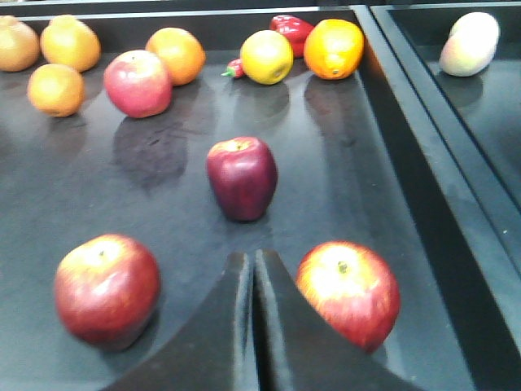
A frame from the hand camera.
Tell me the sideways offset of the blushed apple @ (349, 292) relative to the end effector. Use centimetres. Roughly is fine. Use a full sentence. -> The arm's lateral step to align the jaws with the blushed apple @ (349, 292) is 7 centimetres to the right.
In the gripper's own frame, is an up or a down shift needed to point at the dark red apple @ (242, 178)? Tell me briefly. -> Move the gripper down.
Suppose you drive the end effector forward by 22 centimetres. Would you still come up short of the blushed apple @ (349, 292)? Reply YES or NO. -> NO
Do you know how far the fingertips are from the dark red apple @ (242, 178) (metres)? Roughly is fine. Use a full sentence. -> Distance from the claw tips to the dark red apple @ (242, 178) is estimated at 0.27 metres.
